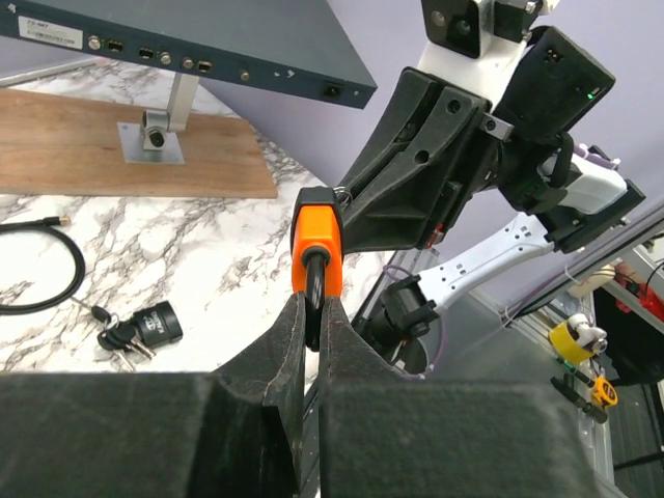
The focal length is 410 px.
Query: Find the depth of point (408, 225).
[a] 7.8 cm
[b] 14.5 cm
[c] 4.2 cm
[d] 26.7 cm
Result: d
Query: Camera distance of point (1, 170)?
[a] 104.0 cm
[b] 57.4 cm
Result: b
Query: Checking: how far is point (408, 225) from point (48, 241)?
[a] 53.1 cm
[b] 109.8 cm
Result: a
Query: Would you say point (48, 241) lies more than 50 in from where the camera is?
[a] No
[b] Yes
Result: a
